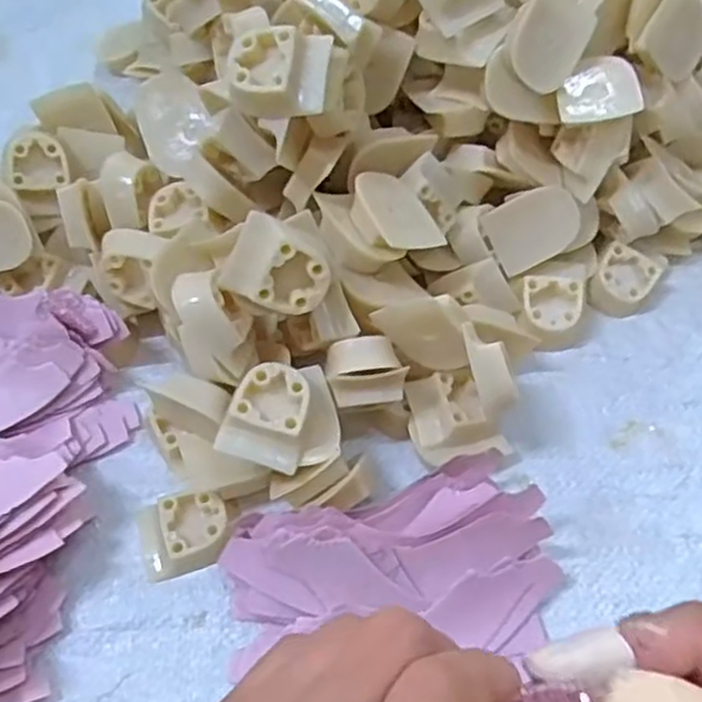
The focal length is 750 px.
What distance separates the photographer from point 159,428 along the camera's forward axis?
1.186 ft

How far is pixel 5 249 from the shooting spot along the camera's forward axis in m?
0.37

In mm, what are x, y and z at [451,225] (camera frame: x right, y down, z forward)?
(51, -64, 381)

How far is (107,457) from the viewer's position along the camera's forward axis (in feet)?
1.19

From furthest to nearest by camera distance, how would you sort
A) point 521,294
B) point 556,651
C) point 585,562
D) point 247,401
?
1. point 521,294
2. point 585,562
3. point 247,401
4. point 556,651

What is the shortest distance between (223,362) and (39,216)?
16.2 cm

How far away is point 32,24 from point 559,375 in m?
0.42

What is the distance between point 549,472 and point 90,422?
8.94 inches

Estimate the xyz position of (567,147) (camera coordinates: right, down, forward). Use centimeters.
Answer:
(11.3, -10.6, 38.8)

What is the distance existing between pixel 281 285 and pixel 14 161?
182mm

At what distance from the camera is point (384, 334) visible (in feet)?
1.14

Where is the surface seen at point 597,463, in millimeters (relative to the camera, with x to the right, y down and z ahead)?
(121, 55, 367)

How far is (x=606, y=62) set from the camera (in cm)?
36.2

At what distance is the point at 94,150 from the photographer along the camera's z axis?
0.42 meters

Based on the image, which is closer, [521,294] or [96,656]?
[96,656]

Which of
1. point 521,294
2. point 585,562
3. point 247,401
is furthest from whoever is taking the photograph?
point 521,294

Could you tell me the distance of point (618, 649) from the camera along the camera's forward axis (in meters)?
0.20

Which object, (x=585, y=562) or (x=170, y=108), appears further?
(x=170, y=108)

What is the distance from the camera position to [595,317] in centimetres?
40.9

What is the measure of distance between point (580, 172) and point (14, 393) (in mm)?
301

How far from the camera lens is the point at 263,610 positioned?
0.32 m

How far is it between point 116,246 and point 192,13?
0.384ft

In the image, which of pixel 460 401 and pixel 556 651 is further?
pixel 460 401
